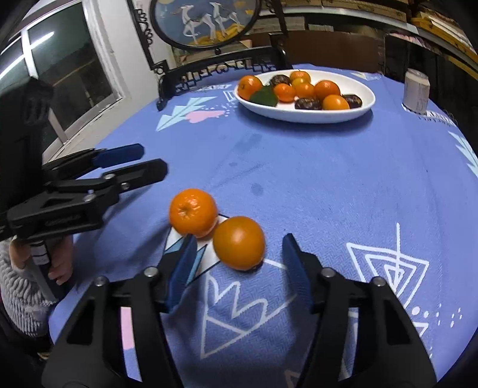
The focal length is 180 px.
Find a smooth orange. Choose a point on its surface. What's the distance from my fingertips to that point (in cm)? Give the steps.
Where the fingertips would meet: pixel (240, 239), depth ≈ 12.9 cm
Smooth orange: pixel (193, 209), depth ≈ 13.2 cm
Ahead = object depth − fingertip depth = 13.2 − 12.9 = 0.3 cm
Right of the fingertips ≈ -3.5 cm
Down from the fingertips ≈ -2.2 cm
Straight-line distance = √(ahead² + right² + down²) = √(0.3² + (-3.5)² + (-2.2)²) = 4.1 cm
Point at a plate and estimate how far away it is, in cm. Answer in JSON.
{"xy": [284, 112], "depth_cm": 21.0}
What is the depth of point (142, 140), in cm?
32.4
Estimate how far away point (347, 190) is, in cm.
15.2
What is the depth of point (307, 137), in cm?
21.9
